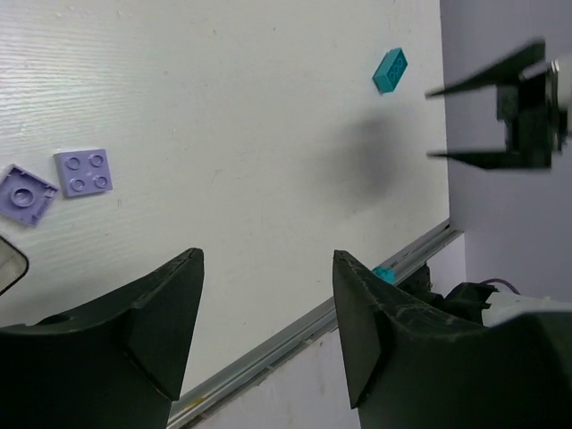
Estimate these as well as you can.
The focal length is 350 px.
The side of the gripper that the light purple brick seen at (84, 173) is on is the left.
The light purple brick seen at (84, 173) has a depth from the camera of 25.7cm.
